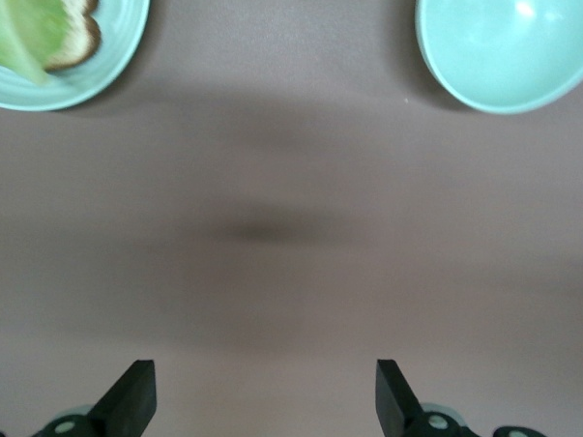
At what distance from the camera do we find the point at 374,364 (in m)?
0.416

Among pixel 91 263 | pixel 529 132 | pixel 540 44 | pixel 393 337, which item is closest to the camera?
pixel 540 44

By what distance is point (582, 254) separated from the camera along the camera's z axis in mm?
375

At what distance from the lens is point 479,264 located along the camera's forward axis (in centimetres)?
37.3

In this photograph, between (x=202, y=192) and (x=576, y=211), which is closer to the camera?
(x=202, y=192)

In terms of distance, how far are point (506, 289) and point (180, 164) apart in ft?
1.137

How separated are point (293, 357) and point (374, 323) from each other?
0.314 ft

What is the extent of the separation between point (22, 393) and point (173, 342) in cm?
18.9

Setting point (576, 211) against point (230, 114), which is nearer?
point (230, 114)

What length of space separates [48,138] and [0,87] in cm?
4.6

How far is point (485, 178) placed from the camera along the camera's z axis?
33.9 centimetres

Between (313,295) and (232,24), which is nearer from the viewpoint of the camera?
(232,24)

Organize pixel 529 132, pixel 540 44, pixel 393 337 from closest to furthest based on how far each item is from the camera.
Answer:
1. pixel 540 44
2. pixel 529 132
3. pixel 393 337

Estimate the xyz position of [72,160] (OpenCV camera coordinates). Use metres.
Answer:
(-0.186, -0.050, 0.316)

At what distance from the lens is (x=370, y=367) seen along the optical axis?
0.417 metres

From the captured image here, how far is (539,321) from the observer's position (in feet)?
1.328

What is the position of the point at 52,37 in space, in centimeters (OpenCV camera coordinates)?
(-16.3, -12.4, 25.6)

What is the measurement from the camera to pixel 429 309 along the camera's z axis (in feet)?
1.284

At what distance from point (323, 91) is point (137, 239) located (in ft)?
0.696

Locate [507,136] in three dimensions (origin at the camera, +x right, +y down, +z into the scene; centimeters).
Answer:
(18.7, -7.1, 32.6)

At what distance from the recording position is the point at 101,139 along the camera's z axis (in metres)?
0.311

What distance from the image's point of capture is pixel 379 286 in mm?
377

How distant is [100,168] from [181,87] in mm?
101
